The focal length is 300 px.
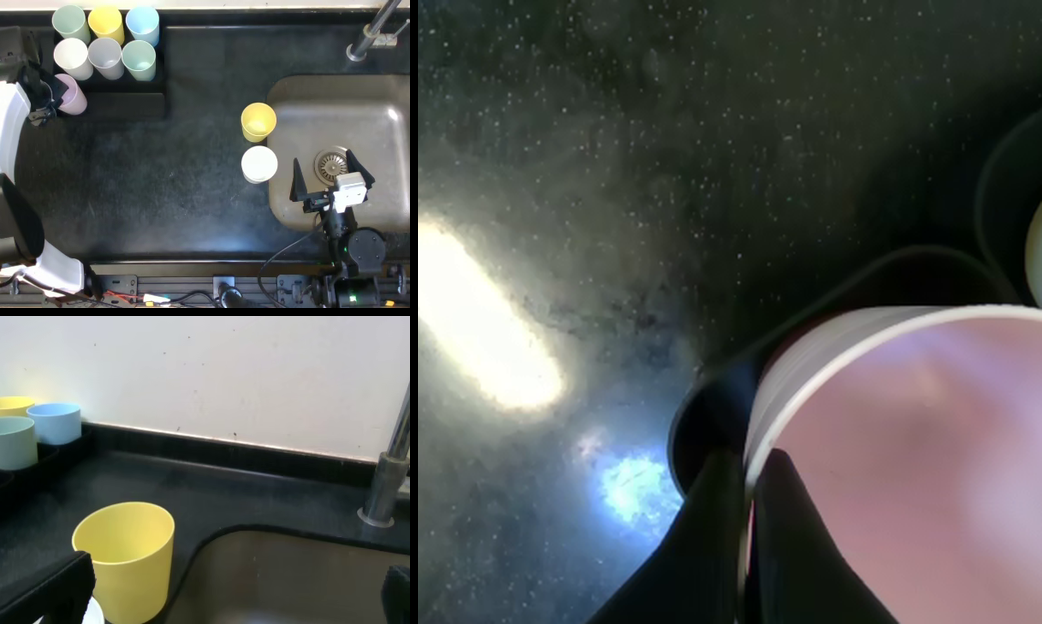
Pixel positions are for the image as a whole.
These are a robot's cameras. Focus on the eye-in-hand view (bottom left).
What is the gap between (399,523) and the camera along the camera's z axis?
1.274 ft

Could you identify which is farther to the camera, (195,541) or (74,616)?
(195,541)

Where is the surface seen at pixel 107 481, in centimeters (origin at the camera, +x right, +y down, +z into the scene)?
(-14.9, 1.8, 48.2)

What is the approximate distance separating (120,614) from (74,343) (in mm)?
452

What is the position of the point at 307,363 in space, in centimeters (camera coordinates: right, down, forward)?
(15.5, -16.2, 43.8)

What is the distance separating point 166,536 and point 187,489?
19.7 centimetres

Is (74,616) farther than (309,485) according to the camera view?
No

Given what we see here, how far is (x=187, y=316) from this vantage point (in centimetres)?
45.8

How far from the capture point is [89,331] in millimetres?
509

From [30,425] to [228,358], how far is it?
1.024ft

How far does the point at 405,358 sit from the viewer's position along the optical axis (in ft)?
1.313

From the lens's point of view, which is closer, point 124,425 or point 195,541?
point 195,541

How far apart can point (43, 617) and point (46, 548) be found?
0.308m

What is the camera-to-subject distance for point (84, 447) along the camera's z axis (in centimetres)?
54.3

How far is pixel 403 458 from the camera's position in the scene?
0.353 meters

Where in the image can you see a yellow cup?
(125, 559)

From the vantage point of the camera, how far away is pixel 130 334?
493 millimetres

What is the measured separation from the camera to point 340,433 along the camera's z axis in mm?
466
